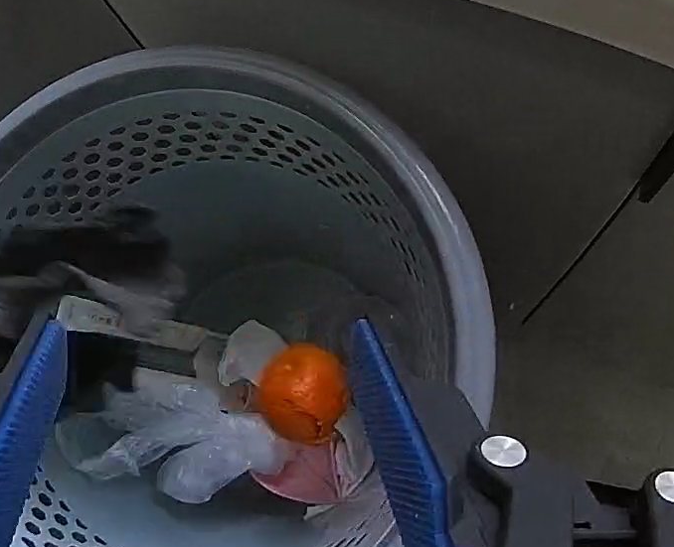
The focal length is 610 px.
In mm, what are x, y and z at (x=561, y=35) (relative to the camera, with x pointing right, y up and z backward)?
(97, 93, -228)

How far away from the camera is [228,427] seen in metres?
0.37

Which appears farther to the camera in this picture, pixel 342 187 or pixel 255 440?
pixel 255 440

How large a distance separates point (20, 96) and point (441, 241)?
262 millimetres

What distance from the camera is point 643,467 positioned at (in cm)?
79.1

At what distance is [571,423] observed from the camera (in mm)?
826

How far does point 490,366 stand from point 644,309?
1.195ft

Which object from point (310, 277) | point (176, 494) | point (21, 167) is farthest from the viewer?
point (310, 277)

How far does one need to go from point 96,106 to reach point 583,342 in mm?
644

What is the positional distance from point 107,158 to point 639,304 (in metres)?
0.44

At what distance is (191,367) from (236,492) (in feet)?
0.29

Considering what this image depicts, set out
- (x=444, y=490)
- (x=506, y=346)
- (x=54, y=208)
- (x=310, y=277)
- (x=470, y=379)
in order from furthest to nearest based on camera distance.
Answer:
(x=506, y=346), (x=310, y=277), (x=54, y=208), (x=470, y=379), (x=444, y=490)

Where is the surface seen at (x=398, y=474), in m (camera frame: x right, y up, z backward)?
(0.011, -0.032, -0.094)

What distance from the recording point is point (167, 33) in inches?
14.44

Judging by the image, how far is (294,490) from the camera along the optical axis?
1.225 ft

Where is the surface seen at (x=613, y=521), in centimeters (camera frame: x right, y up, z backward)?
(4.2, -3.7, -7.8)

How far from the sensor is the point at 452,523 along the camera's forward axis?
0.07 meters

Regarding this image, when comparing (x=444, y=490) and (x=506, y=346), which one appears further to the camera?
(x=506, y=346)

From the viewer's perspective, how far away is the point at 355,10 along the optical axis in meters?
0.27

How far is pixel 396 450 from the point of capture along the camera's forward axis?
0.10 m

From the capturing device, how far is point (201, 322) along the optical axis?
0.41 m

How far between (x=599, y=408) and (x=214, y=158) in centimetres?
72.7
